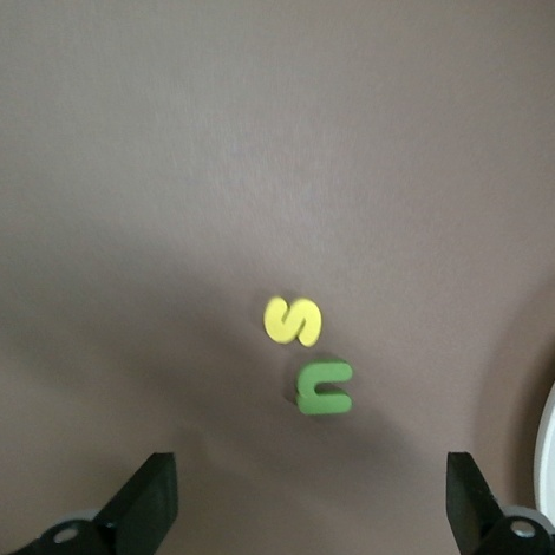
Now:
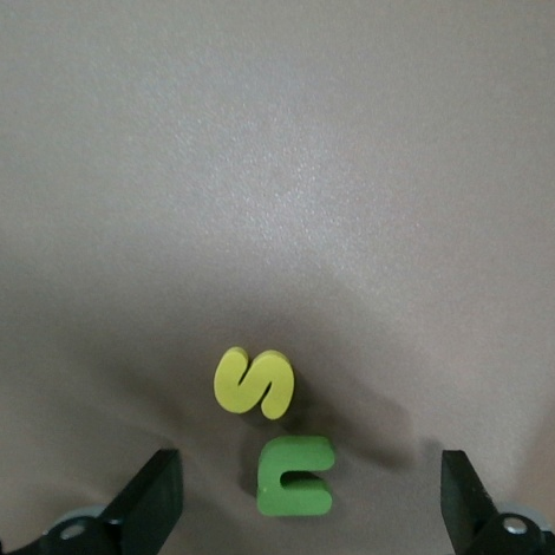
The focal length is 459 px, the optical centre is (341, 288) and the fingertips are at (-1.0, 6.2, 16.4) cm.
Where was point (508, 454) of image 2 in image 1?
[474, 367]
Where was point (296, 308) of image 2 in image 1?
[319, 267]
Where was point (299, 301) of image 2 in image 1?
[320, 262]
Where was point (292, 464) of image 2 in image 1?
[322, 377]
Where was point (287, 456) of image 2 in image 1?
[318, 372]
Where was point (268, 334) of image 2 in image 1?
[299, 287]
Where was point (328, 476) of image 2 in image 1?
[348, 384]
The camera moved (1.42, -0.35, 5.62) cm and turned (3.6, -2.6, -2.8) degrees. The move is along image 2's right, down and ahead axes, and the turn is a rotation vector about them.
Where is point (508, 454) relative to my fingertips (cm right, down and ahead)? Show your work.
In image 1: (474, 367)
Lens distortion: small
With the camera's turn undone = (474, 367) rotated by (-3.6, 2.6, 2.8) degrees = (494, 406)
Disparity in y = 406 − 454 = -48 px
Pixels from centre = 406 − 288 = 118 px
Depth = (focal length × move down − pixels from centre × move ahead) / disparity = (459 × (-0.35) − 118 × 5.62) / (-48) = (-160.65 − 663.16) / (-48) = -823.81 / (-48) = 17.2 cm
Right of the camera = (x − centre x) × depth / focal length = (508 − 341) × 17.2 / 459 = 6.3 cm
Down from the camera = (y − centre y) × depth / focal length = (454 − 288) × 17.2 / 459 = 6.2 cm
Offset = (right, down, depth) − fingertips = (6.3, 6.2, 17.2) − (-1.0, 6.2, 16.4) = (7.3, 0.0, 0.8) cm
Between the fingers? no
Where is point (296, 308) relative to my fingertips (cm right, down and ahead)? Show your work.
In image 1: (319, 267)
Lens distortion: small
With the camera's turn undone = (319, 267) rotated by (-3.6, 2.6, 2.8) degrees = (340, 295)
Disparity in x = 340 − 296 = 44 px
Pixels from centre = 340 − 341 = -1 px
Depth = (focal length × move right − pixels from centre × move ahead) / disparity = (459 × 1.42 − (-1) × 5.62) / 44 = (651.78 − (-5.62)) / 44 = 657.4 / 44 = 14.9 cm
Right of the camera = (x − centre x) × depth / focal length = (296 − 341) × 14.9 / 459 = -1.5 cm
Down from the camera = (y − centre y) × depth / focal length = (308 − 288) × 14.9 / 459 = 0.6 cm
Offset = (right, down, depth) − fingertips = (-1.5, 0.6, 14.9) − (-1.0, 6.2, 16.4) = (-0.5, -5.6, -1.5) cm
Between the fingers? no
